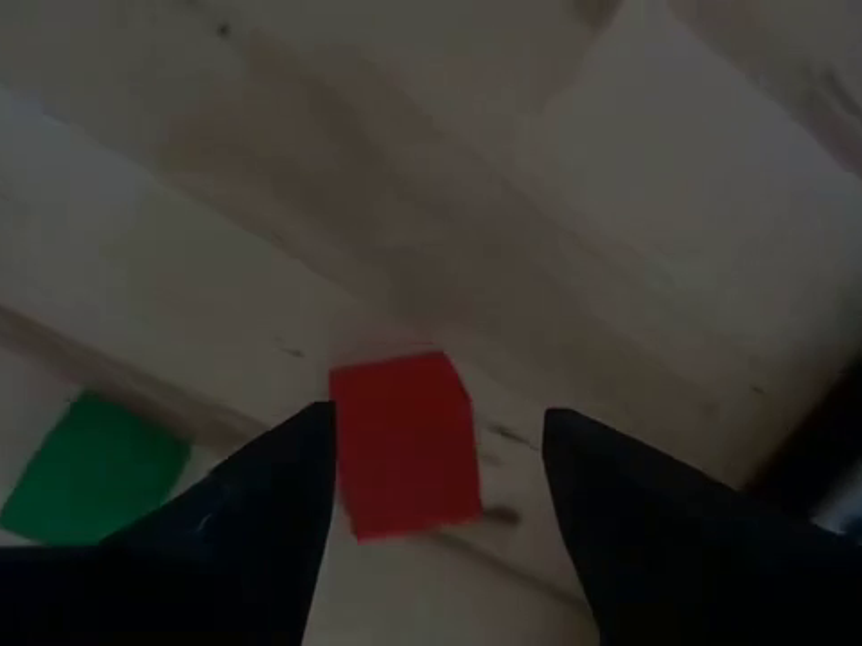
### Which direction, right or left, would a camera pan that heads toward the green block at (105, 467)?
left

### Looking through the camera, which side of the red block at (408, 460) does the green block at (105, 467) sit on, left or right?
left

